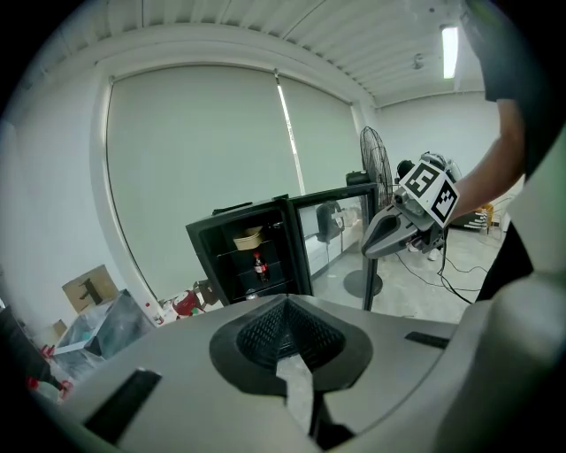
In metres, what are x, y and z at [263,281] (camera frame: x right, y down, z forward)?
(-0.108, 0.280, 0.650)

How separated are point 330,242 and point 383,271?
131.2 centimetres

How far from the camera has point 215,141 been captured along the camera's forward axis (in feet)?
3.288

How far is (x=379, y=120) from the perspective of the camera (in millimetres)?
2359

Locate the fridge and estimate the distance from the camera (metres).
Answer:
[257, 261], 0.626 metres

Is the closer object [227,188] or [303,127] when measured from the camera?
[227,188]

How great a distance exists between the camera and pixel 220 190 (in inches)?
43.16

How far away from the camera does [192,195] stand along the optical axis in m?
0.972

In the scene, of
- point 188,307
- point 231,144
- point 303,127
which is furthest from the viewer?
point 303,127

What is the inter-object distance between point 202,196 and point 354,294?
1.329 m

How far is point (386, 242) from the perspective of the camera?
201 mm

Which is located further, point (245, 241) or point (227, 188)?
point (227, 188)

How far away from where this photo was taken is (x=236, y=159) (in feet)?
3.704

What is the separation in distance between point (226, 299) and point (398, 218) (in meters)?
0.645

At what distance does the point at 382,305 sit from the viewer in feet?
3.090

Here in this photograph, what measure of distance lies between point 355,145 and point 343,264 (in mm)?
2564

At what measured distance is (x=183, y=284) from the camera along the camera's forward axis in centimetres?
96.5

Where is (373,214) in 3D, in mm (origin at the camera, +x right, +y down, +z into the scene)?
(386, -55, 520)
